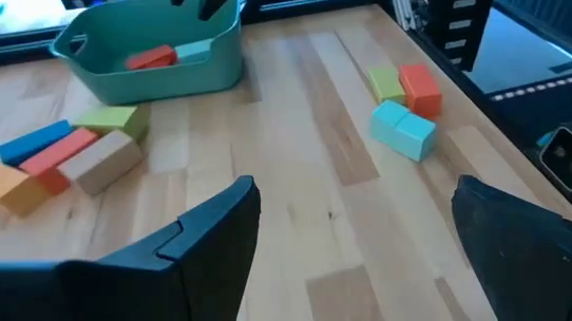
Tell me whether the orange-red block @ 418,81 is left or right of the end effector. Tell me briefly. Right for the orange-red block @ 418,81.
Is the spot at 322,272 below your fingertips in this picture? Yep.
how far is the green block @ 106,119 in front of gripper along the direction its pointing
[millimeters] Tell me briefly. Around 243mm to go.
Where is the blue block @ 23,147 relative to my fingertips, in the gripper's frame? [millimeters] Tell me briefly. Go 302mm to the left, 69mm down and 206mm forward.
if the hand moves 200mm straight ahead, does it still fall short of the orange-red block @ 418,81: Yep
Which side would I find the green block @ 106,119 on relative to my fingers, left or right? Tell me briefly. I'm going with left.
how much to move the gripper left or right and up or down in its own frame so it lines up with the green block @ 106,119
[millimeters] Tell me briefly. Move the gripper 241mm to the left and 53mm down.
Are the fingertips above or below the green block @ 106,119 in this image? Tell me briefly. In the image, the fingertips are below the green block @ 106,119.
